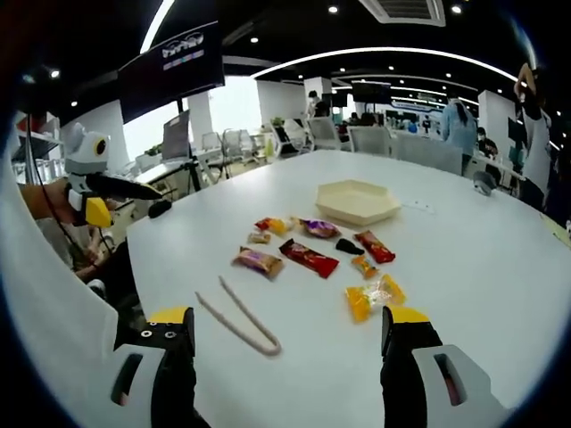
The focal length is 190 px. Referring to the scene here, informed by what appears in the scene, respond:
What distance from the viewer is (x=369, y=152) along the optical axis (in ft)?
5.858

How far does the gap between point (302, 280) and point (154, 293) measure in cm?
24.8

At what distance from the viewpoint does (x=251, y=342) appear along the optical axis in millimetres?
178

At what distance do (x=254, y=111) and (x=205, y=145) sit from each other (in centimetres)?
219.8

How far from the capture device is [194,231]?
15.98 inches

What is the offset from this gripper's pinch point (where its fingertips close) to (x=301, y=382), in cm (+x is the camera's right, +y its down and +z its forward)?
(0.0, 10.3, 0.7)

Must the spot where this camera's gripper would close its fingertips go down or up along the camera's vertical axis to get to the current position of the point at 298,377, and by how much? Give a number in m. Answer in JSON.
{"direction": "down", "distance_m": 0.100}

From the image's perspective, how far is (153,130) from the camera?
3.010 m

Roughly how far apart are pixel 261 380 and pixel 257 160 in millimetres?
4476

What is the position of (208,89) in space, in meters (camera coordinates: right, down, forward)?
(-0.346, -0.564, 0.609)

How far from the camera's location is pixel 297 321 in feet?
0.662

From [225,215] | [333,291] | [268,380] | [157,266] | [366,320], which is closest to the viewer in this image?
[268,380]

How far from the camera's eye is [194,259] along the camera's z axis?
1.045 ft

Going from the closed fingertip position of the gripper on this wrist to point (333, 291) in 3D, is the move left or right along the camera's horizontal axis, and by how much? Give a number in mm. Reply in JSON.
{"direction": "right", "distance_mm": 48}

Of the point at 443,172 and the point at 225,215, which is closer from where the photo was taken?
the point at 225,215

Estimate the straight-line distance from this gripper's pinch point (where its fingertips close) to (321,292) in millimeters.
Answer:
121

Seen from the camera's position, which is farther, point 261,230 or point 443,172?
point 443,172

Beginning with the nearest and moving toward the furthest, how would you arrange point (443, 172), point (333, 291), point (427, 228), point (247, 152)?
1. point (333, 291)
2. point (427, 228)
3. point (443, 172)
4. point (247, 152)

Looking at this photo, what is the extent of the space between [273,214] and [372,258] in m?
0.249

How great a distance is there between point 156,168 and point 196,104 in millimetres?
4205

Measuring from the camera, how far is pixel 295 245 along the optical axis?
1.019ft

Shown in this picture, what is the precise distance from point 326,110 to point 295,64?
11.650 ft

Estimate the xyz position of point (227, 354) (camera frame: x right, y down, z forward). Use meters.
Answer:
(-0.069, 0.149, 0.164)

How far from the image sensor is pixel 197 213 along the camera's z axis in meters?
0.493

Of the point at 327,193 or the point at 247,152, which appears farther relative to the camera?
the point at 247,152

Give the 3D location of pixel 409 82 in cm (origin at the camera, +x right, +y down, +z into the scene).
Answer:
(385.0, -442.0, 383.3)

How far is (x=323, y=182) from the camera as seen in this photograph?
61.3 cm
